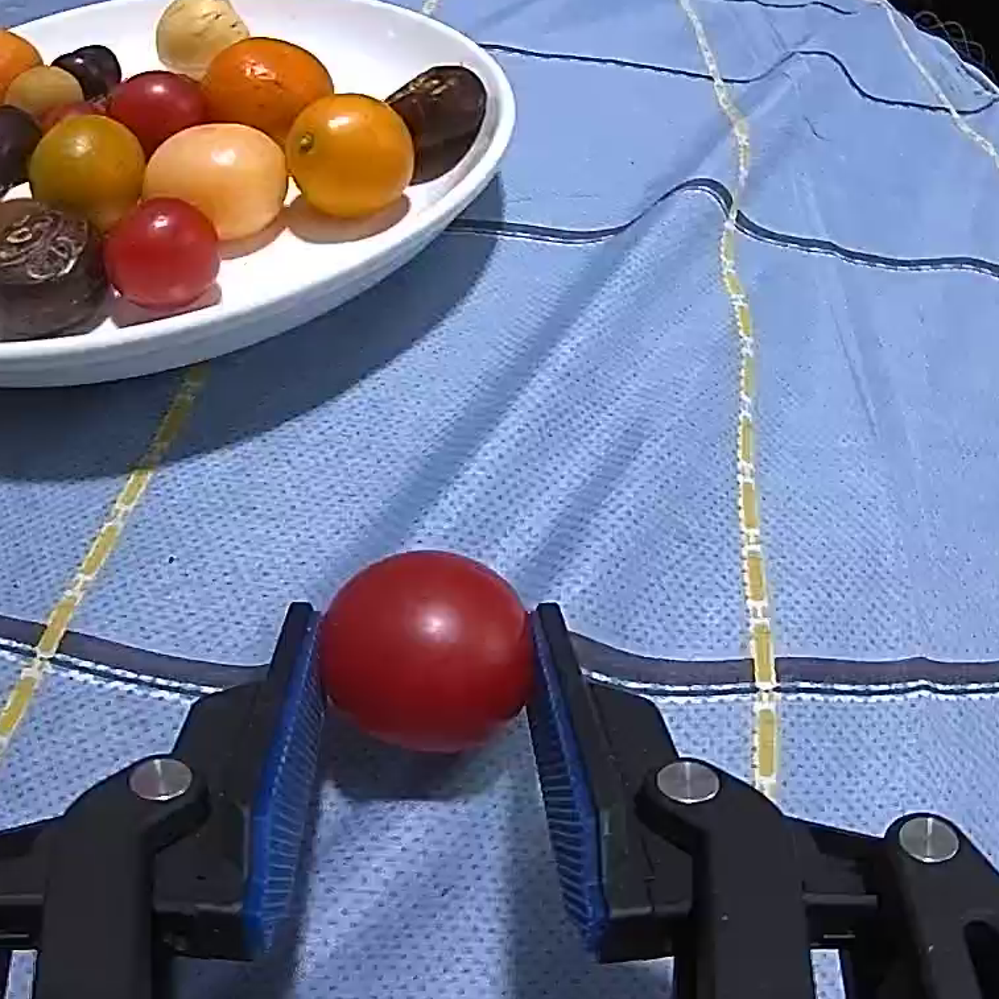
**Question:** Tell me if the held tomato would slide into a 2cm opening without touching the sides. Yes or no?
**Answer:** no

**Question:** Need depth of the held tomato from the camera.
**Answer:** approx. 10.7cm

